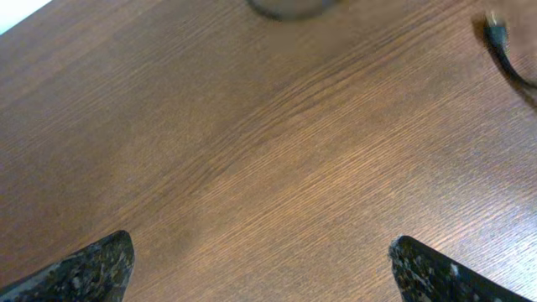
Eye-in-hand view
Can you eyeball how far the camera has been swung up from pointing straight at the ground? 21°
